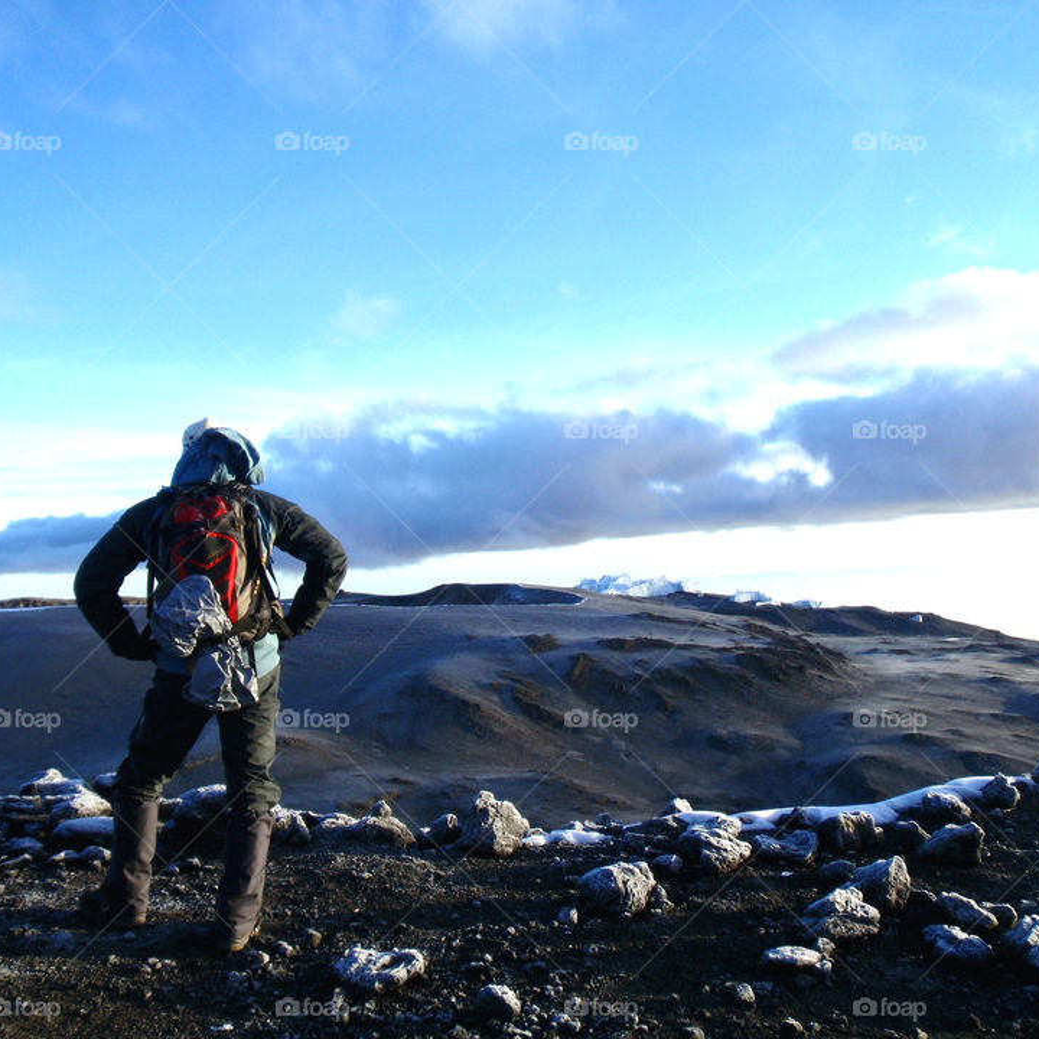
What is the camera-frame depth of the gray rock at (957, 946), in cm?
365.8
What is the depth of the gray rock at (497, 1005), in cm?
310.9
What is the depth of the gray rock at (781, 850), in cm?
466.8
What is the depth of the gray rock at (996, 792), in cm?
539.1
